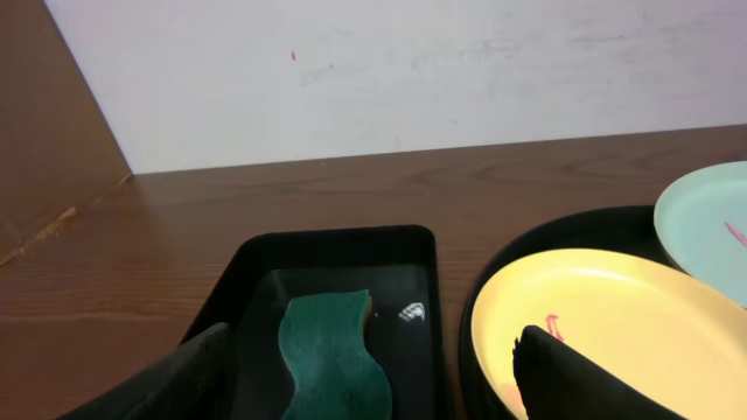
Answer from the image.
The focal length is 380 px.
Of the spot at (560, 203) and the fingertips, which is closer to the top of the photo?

the spot at (560, 203)

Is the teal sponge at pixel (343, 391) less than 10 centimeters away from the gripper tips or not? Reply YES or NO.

NO

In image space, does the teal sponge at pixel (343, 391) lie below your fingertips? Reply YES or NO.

YES

